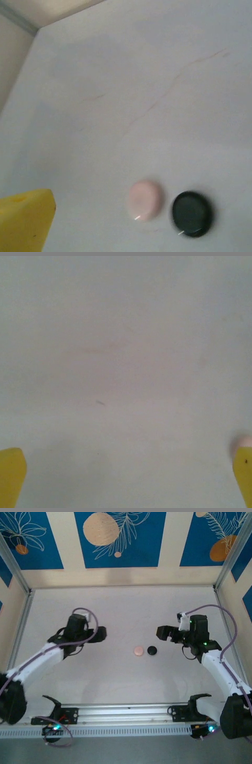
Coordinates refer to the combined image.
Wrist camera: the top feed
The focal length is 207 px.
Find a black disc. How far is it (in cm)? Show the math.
Pixel: (192, 213)
Edges: (192, 191), (192, 237)
Size in the image = 237 - 191 = 46 px
True size ≈ 4.8 cm
Distance = focal length × true size / size in the image = 207 × 4.8 / 46 = 21.6 cm
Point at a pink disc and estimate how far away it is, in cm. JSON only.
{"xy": [144, 200], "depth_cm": 27.4}
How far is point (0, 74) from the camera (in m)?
0.71
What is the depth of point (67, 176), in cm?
38.3
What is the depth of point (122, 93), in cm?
38.0
